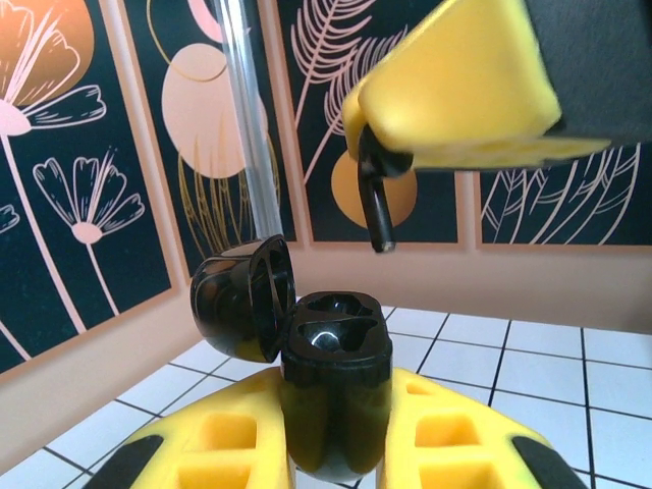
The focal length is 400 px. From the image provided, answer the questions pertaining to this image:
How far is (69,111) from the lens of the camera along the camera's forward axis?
55.0 cm

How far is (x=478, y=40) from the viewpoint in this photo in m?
0.080

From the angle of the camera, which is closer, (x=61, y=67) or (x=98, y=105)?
(x=61, y=67)

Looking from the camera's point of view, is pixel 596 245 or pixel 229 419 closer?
pixel 229 419

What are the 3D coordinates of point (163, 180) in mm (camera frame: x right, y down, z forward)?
(-274, -113, 687)

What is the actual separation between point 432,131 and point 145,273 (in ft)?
2.160

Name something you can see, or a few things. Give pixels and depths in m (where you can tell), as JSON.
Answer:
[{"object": "open charging case", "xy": [335, 357], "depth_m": 0.065}, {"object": "earbud", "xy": [377, 209]}]

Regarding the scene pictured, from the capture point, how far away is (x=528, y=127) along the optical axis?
0.081 metres

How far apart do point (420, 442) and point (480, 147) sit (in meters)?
0.063

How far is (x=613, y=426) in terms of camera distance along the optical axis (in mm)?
423

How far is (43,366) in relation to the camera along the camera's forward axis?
525mm

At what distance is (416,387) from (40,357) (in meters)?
0.603

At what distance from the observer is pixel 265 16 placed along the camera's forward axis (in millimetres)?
783

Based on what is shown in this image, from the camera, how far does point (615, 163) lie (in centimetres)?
58.7

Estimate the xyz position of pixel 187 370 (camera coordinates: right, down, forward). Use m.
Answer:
(-0.220, 0.200, 0.649)

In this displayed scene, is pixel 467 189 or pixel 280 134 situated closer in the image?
pixel 467 189

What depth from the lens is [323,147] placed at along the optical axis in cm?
80.9

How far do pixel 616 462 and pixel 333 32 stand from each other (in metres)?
0.738
